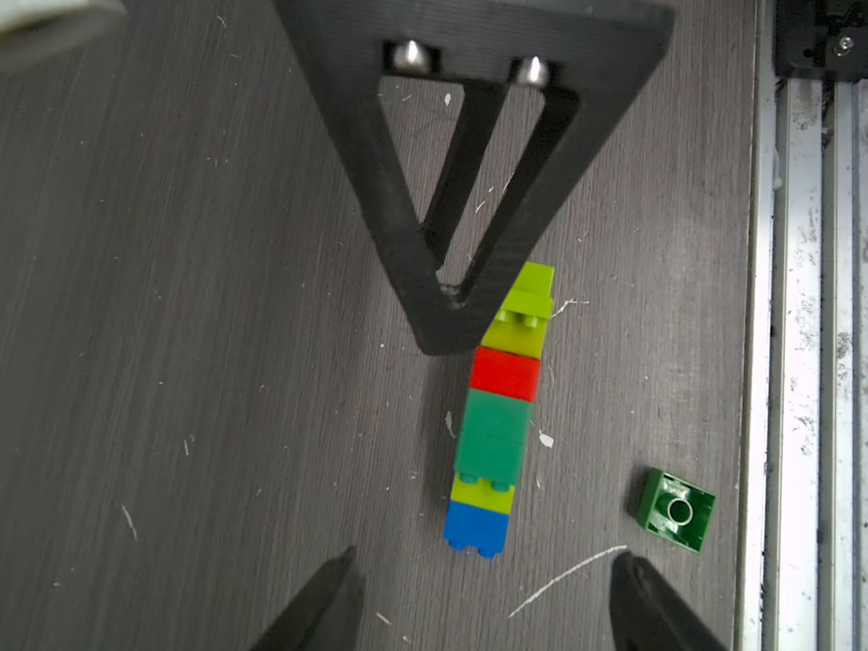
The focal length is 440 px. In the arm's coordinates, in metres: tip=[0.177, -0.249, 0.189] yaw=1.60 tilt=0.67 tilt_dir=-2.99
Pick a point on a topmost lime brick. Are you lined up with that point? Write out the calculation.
Topmost lime brick: pixel (520, 328)
Spot straight below the gripper: (500, 499)
Error right in the picture ≈ 0.010 m
Error up in the picture ≈ 0.078 m
Picture right, in the arm's axes = (cos(yaw), sin(yaw)) = (cos(1.60), sin(1.60)) = (-0.029, 1.000)
Picture up, in the arm's axes = (-sin(yaw), cos(yaw)) = (-1.000, -0.029)
Move = error right * picture right + error up * picture up = 0.010 * (-0.029, 1.000) + 0.078 * (-1.000, -0.029) = (-0.078, 0.008) m
Goal = tip + move = (0.177, -0.249) + (-0.078, 0.008) = (0.099, -0.241) m
Length of the move = sqrt((-0.078)^2 + 0.008^2) = 0.078 m
Lined up (within 0.02 m)? 0.078 >= 0.02, so no
